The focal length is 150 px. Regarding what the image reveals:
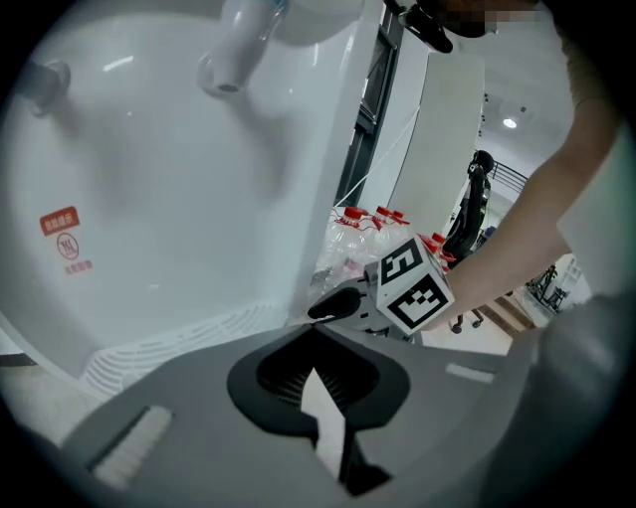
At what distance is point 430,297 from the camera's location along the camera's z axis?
0.124m

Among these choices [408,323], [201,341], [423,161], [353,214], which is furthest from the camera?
[423,161]

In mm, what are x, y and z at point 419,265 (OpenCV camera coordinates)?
(96, 11, 126)

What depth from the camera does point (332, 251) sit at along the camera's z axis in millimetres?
546

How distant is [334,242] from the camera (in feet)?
1.746

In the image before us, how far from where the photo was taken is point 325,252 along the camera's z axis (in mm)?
552

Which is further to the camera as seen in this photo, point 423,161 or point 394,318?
point 423,161

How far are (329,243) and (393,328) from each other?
1.353 feet

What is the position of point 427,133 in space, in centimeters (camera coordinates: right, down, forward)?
(73.3, -79.6, 70.2)

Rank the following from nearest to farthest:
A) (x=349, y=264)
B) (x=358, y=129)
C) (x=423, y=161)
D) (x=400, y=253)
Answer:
(x=400, y=253), (x=349, y=264), (x=423, y=161), (x=358, y=129)

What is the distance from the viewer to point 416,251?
0.146 metres

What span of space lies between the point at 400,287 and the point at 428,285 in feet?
0.089

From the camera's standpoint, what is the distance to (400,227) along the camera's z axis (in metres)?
0.734

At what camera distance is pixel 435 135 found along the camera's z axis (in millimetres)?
672

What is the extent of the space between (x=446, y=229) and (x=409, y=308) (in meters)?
1.100

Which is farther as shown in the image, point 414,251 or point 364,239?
point 364,239

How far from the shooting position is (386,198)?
3.385 ft

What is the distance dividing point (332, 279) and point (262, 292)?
0.433 metres

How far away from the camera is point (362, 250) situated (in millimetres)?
556

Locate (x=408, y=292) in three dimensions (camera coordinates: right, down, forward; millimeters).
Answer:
(85, 36, 126)

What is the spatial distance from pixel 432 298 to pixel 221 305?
0.205 meters

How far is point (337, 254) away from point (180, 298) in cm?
49.2

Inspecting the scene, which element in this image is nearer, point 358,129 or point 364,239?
point 364,239
